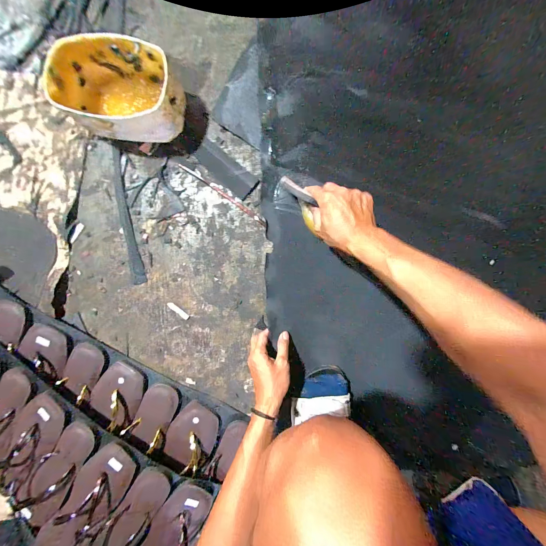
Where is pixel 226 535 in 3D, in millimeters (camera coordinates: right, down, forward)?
(-58, 329, 301)

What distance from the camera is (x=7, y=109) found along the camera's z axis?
46.6 cm

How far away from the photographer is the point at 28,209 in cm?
46.8

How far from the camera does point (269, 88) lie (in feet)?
1.461

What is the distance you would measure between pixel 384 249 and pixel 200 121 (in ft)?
1.350

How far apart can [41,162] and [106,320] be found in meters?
0.336

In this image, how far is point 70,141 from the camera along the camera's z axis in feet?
1.530

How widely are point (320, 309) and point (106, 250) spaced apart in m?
0.455

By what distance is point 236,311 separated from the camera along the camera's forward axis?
489 mm

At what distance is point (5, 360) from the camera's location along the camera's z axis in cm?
47.8

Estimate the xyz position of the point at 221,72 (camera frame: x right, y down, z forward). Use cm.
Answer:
(-9.7, -37.7, 45.3)

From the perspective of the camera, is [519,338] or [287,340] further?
[287,340]

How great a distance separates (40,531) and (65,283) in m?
0.479

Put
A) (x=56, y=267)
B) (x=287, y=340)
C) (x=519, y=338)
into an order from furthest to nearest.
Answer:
(x=56, y=267) → (x=287, y=340) → (x=519, y=338)

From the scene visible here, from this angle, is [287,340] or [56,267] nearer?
[287,340]

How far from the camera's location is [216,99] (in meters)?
0.456

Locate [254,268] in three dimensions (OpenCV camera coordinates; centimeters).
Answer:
(-3.8, -0.9, 48.3)

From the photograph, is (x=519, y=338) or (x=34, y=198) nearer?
(x=519, y=338)

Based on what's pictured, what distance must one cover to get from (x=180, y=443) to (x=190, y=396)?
8.3 cm

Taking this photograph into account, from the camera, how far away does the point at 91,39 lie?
0.375 meters

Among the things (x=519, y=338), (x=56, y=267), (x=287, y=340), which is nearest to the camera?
(x=519, y=338)

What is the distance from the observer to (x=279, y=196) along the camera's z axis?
1.492ft

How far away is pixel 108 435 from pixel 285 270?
18.19 inches
